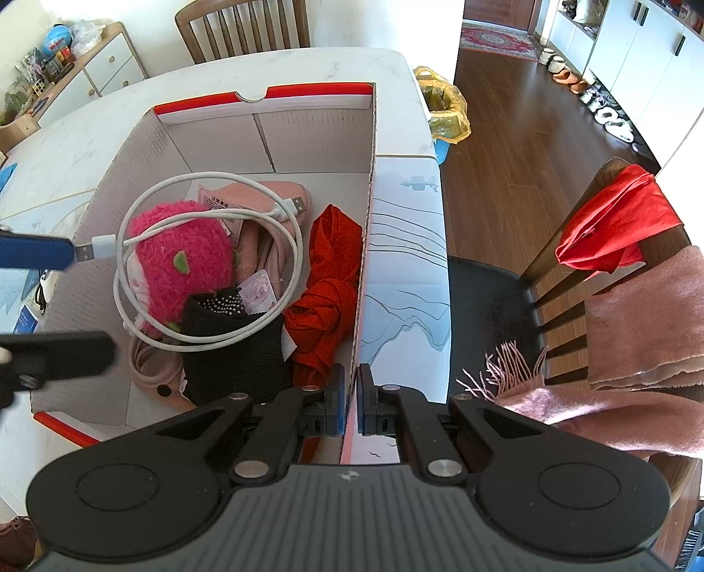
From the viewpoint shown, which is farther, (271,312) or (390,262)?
(390,262)

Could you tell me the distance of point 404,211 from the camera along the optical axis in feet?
0.99

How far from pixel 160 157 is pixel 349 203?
0.20m

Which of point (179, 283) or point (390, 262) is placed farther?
point (390, 262)

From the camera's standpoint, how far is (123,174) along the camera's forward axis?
0.22 metres

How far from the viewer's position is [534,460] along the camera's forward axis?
5.2 cm

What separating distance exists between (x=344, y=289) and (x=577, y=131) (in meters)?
2.00

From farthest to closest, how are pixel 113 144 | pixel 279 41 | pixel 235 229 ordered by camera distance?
pixel 279 41 → pixel 113 144 → pixel 235 229

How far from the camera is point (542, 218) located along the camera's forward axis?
3.822 feet

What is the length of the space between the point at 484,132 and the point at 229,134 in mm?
1479

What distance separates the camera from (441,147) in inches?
45.25

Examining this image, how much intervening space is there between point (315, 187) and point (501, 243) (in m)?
1.01

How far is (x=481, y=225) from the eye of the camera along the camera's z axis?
45.60 inches

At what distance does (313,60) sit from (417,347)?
46.1 cm

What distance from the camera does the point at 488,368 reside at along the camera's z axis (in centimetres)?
53.7

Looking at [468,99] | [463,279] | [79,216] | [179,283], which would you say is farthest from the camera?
[468,99]

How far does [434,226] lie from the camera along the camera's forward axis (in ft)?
0.97

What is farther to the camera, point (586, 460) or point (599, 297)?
point (599, 297)

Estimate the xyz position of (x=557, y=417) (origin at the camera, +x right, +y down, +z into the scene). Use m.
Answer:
(0.324, 0.193, 0.412)

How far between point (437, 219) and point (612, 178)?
28.9 centimetres

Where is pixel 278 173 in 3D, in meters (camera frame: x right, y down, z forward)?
(-0.075, -0.127, 0.325)

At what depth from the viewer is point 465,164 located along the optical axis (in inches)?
50.51

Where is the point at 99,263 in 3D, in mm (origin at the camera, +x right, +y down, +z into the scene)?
(-201, -24, 208)
